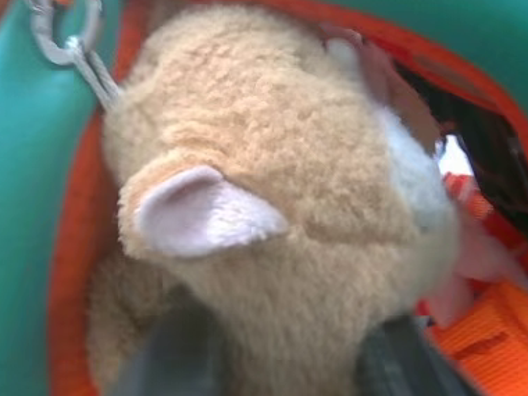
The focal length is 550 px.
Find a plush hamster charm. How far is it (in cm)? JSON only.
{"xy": [282, 192], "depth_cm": 7.2}
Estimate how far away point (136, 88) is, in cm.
8.2
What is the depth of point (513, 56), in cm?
8.2
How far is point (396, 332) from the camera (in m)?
0.07
